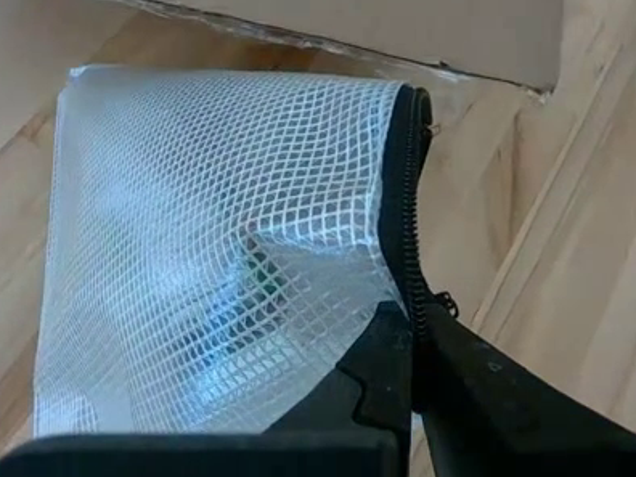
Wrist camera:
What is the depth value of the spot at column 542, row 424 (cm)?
Around 5.7 cm

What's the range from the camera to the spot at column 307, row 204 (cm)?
Around 12.5 cm

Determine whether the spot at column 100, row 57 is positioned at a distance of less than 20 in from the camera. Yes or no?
Yes

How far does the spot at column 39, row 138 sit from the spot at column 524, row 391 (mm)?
Around 286 mm

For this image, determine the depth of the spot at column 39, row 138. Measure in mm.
Around 283 mm

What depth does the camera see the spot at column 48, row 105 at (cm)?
Around 28.7 cm

